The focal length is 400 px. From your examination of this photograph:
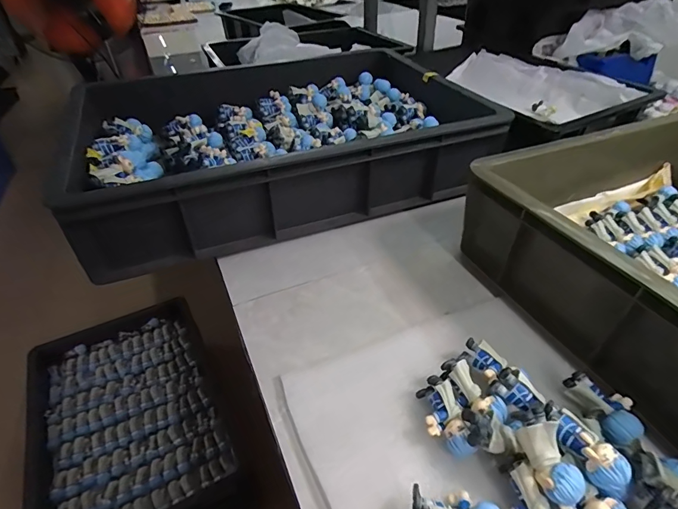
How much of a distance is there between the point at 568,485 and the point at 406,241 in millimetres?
342

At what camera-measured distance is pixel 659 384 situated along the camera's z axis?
0.35m

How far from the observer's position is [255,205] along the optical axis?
1.614 ft

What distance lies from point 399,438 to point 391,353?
8.6cm

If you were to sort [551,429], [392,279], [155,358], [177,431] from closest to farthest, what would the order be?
[551,429] → [392,279] → [177,431] → [155,358]

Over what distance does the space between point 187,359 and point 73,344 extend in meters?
0.32

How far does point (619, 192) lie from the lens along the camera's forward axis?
0.57 m

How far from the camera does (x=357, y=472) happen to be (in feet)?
1.04

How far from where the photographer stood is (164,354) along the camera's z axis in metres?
1.08

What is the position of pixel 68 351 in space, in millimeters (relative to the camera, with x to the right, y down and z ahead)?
(-731, 261, 1083)

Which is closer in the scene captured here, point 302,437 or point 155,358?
point 302,437

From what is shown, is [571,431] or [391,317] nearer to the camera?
[571,431]

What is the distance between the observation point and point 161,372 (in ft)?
3.42

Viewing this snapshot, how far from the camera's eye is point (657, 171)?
23.07 inches

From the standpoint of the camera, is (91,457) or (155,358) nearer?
(91,457)

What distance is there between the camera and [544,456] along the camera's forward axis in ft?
0.91

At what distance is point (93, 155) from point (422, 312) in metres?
0.46

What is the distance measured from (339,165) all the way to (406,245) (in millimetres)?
144

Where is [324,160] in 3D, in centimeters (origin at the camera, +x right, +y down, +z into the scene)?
(-1.7, -11.4, 48.4)

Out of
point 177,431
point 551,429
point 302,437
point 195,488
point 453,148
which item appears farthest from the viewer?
point 177,431

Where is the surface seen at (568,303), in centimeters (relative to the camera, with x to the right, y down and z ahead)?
(24.9, 5.3, 43.8)

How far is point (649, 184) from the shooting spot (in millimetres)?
584

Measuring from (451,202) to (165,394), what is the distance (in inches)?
32.76
